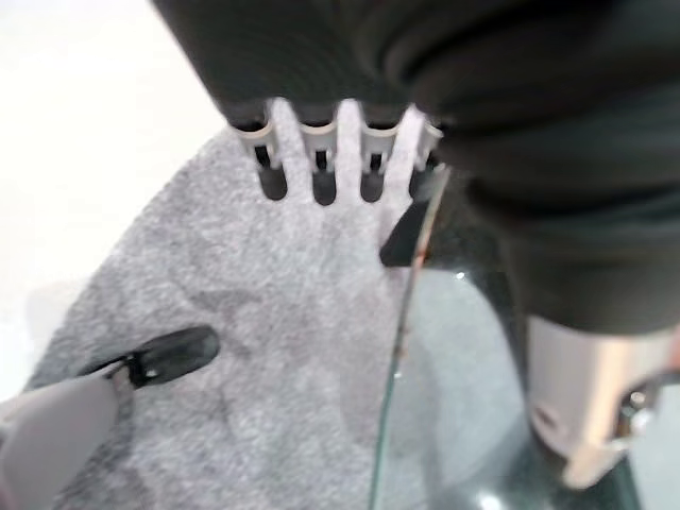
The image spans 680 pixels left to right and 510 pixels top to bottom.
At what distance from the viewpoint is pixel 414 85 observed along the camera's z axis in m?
0.06

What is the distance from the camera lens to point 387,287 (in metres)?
0.68

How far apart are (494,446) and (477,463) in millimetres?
19

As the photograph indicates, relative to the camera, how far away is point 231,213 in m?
0.59

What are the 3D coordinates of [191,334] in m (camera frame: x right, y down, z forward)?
(-0.248, 0.090, 0.523)

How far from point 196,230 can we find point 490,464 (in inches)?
21.22

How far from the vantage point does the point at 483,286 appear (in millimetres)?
275

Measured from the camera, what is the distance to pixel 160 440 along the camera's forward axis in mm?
501

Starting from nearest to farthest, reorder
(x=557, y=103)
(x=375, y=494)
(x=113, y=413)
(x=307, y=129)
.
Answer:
1. (x=557, y=103)
2. (x=307, y=129)
3. (x=375, y=494)
4. (x=113, y=413)

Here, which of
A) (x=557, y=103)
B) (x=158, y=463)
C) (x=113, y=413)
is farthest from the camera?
(x=158, y=463)

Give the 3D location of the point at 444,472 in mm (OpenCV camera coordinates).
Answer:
(67, 136, 231)

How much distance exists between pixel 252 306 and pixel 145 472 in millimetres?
286

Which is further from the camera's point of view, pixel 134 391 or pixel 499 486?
pixel 134 391

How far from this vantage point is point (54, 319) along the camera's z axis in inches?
19.12

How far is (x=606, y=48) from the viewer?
40 mm

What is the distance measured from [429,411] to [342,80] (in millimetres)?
226

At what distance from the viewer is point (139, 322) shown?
51.7 cm

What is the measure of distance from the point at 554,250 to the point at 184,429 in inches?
23.35

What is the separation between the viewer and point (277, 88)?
0.07 metres

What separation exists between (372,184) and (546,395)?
11.5cm

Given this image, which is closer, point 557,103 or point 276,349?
point 557,103

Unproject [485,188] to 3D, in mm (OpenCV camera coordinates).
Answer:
(26, -17, 63)

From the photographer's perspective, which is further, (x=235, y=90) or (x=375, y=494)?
(x=375, y=494)
